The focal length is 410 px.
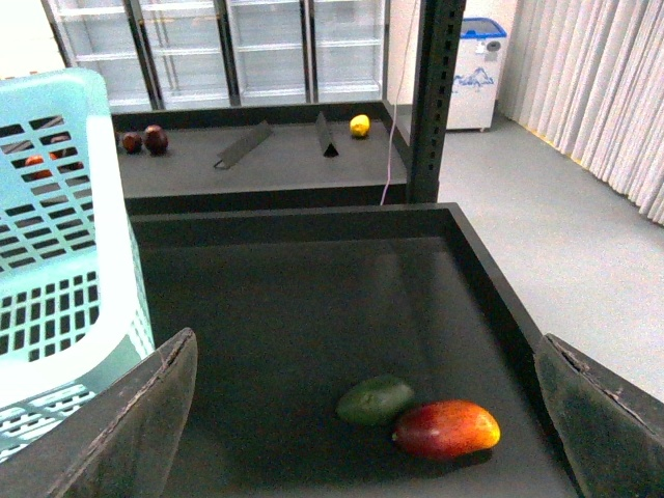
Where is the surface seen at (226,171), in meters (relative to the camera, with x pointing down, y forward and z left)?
(-0.239, 1.200, 0.306)

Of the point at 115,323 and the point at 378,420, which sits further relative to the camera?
the point at 378,420

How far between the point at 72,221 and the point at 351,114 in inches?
50.06

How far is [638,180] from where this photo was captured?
231.1 cm

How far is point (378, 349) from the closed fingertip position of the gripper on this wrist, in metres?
0.552

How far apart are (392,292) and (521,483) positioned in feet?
1.189

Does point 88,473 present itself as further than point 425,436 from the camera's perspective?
No

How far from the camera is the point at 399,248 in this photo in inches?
34.05

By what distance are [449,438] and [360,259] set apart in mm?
431

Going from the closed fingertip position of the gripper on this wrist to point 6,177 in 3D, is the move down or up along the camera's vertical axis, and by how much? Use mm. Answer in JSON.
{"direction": "up", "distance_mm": 89}

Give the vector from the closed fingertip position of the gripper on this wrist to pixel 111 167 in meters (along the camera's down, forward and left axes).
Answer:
(-0.078, 0.163, 0.150)

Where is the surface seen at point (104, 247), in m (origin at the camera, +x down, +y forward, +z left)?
(-0.004, 0.224, 0.124)

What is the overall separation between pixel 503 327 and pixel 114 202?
1.868ft

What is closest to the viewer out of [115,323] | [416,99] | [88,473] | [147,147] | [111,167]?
[88,473]

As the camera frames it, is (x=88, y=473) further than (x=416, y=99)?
No

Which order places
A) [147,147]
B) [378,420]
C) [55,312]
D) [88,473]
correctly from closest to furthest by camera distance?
[88,473] → [55,312] → [378,420] → [147,147]

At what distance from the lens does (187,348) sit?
91 millimetres

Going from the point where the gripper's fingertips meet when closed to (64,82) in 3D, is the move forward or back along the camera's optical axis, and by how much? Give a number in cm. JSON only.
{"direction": "forward", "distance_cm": 22.9}

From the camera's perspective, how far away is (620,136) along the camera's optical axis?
2.429m

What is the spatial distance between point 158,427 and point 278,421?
1.594ft

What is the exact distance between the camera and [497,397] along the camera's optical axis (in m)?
0.554

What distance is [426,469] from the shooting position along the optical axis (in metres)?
0.475

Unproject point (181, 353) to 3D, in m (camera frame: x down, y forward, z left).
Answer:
(0.021, 0.088, 0.032)

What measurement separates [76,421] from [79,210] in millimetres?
394

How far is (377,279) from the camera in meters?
0.781

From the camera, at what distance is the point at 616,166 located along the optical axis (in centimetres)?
246.7

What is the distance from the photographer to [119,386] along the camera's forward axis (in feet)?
0.250
